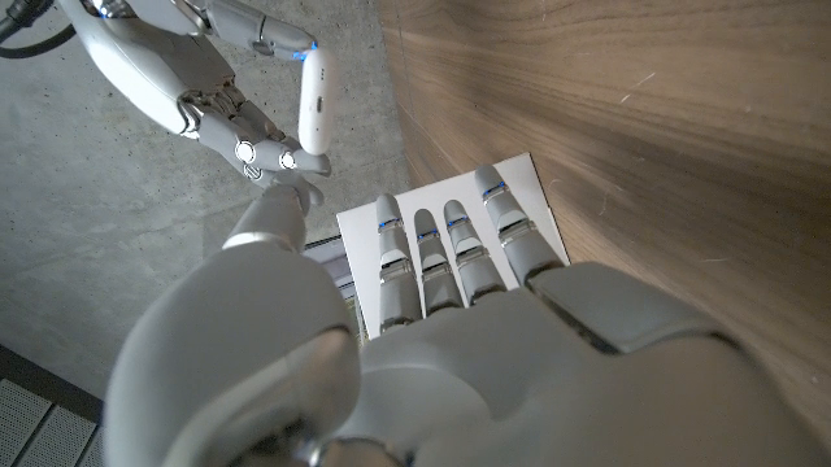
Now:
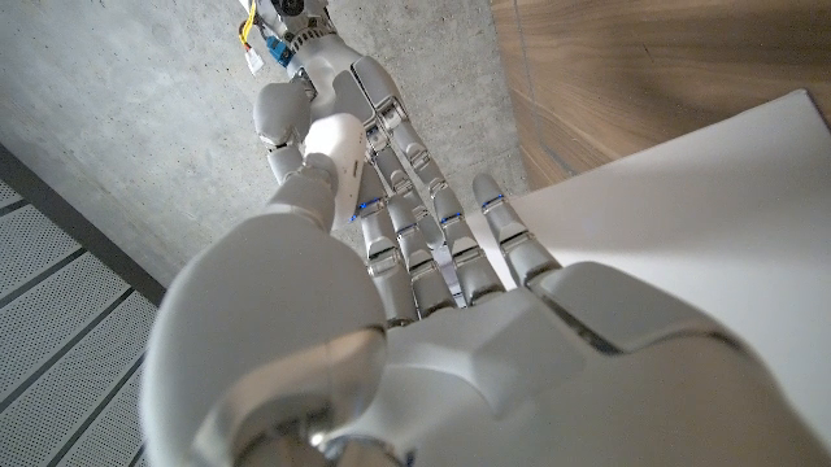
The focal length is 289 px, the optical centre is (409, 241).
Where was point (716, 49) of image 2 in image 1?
[504, 118]
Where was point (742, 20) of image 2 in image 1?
[512, 106]
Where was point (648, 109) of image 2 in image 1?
[478, 145]
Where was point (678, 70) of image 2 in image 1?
[490, 125]
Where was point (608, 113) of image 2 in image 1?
[459, 142]
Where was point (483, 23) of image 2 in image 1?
[375, 40]
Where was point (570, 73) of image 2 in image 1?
[437, 105]
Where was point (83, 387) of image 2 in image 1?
out of view
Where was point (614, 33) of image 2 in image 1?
[460, 87]
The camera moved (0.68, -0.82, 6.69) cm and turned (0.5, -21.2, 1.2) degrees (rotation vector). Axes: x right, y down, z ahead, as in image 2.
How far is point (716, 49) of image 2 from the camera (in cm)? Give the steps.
In image 1: (504, 118)
Lens distortion: small, but non-square pixels can throw off triangulation
Estimated depth ≈ 18.7 cm
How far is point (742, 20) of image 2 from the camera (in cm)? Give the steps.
In image 1: (512, 106)
Lens distortion: small, but non-square pixels can throw off triangulation
Estimated depth ≈ 16.6 cm
